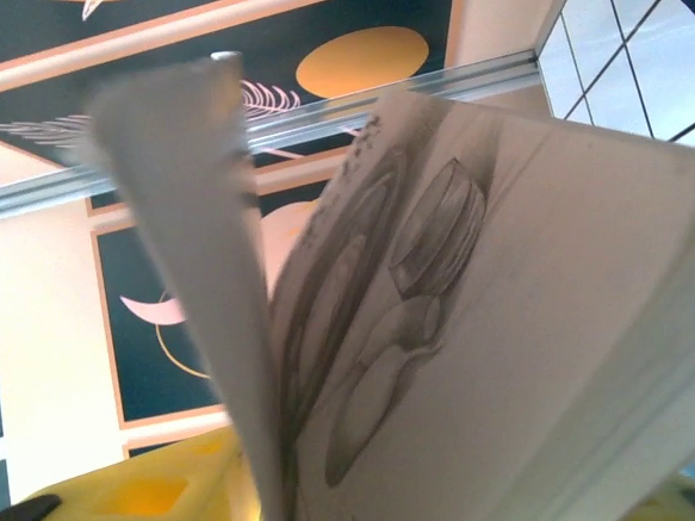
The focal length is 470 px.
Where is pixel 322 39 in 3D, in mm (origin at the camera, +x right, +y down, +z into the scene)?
(-30, -261, 561)

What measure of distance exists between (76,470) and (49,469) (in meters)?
0.048

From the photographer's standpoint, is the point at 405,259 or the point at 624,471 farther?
the point at 405,259

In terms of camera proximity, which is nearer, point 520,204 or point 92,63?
point 520,204

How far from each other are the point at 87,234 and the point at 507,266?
2.757 feet

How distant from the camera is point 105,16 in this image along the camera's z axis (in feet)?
1.492

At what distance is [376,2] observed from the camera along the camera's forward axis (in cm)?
51.1

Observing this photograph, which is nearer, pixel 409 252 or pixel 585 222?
pixel 585 222

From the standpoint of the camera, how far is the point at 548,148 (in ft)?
0.225

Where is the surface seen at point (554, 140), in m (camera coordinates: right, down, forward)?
(0.030, -0.018, 0.068)

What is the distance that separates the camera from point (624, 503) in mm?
55

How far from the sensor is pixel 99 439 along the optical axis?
0.741 meters

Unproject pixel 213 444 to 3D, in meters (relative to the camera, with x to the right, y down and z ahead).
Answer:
(-0.022, 0.031, 0.079)

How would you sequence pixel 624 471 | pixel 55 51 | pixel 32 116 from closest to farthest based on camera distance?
pixel 624 471 → pixel 55 51 → pixel 32 116

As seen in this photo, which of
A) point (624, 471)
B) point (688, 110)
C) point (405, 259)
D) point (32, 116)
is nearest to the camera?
point (624, 471)

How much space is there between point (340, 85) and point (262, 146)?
156mm

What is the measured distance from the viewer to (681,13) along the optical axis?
331mm

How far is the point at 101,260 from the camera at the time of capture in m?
0.769

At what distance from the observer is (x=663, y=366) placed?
0.051m

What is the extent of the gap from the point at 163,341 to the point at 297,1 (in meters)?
0.524

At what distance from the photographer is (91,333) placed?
0.760 m

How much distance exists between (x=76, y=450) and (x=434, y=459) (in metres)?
0.856

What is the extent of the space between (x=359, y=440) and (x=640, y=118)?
449mm
